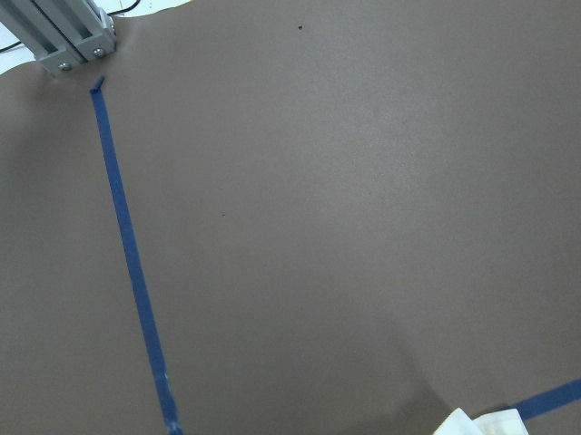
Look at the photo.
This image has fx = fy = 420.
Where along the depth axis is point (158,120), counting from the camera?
About 348mm.
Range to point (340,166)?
About 309mm.
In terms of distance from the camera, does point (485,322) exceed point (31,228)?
No.
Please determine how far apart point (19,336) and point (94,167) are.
About 138mm.
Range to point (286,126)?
About 328mm.
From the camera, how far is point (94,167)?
About 342mm.
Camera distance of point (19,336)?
About 302mm.
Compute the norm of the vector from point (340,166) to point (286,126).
About 56mm.
